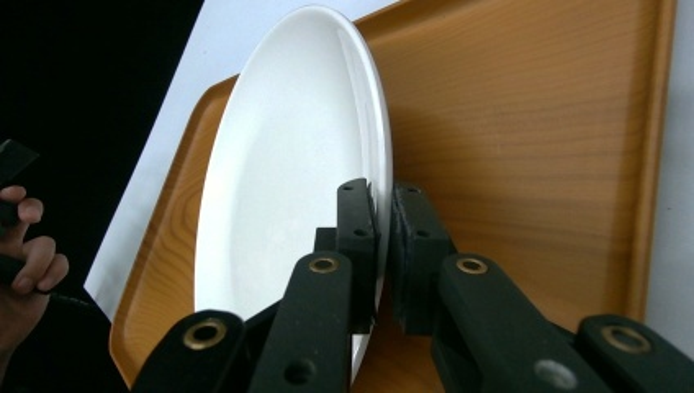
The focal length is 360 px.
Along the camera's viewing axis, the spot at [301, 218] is 0.19 metres out.
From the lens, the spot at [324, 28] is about 0.16 metres away.
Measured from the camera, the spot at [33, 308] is 0.38 metres away.
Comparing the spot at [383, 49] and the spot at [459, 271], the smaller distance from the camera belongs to the spot at [459, 271].
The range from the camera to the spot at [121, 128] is 0.84 metres.
